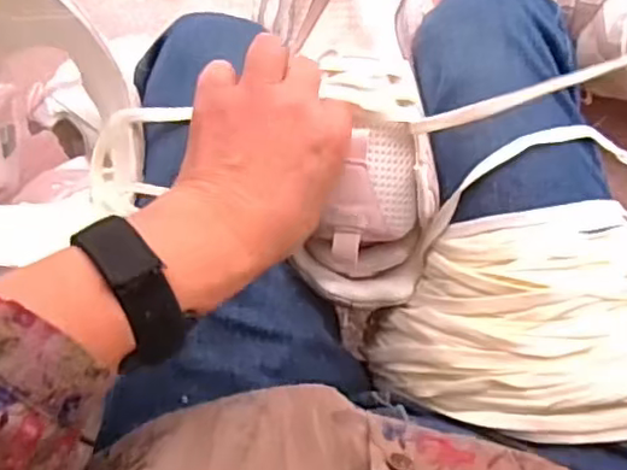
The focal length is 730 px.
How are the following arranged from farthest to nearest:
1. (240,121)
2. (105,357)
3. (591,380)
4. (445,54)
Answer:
(445,54), (591,380), (240,121), (105,357)

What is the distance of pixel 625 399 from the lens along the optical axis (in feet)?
1.274

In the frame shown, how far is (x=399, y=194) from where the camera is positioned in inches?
16.83

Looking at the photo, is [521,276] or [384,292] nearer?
[521,276]

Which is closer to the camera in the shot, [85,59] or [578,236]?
[578,236]

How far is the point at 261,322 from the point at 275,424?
0.390 feet

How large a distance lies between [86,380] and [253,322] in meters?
0.167

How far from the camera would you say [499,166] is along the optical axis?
0.407m

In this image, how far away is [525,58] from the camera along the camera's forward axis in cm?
42.8

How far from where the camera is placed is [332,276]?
472 mm

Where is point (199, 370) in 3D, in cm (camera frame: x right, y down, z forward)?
(-6.3, 7.6, 42.3)

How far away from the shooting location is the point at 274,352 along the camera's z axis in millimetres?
436

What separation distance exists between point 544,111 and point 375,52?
10.5 cm

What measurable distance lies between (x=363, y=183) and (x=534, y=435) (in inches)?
6.58

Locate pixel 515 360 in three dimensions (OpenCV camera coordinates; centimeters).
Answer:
(11.1, 6.8, 39.4)

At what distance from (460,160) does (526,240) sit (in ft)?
0.199

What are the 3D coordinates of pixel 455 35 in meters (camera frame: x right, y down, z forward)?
(0.088, -0.124, 0.436)

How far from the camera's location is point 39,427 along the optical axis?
27.0 cm

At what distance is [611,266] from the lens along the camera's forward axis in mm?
392

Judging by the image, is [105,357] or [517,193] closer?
[105,357]

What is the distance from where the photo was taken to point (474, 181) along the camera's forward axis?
0.416 metres

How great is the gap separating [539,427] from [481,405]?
0.032 meters

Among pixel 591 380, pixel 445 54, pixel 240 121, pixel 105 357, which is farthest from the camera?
pixel 445 54
